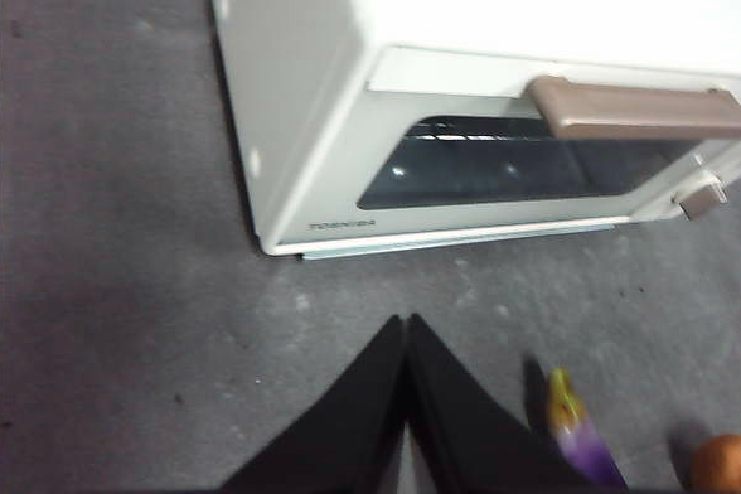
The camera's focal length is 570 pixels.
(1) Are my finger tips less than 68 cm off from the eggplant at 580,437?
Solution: yes
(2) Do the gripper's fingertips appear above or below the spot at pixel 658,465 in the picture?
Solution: above
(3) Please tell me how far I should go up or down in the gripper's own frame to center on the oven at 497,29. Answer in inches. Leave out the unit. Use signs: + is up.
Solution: 2.1
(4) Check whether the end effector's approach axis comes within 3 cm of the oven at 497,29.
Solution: no
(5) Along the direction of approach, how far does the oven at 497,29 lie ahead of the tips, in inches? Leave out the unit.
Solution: 4.9
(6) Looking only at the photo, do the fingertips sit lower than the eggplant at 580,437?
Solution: no
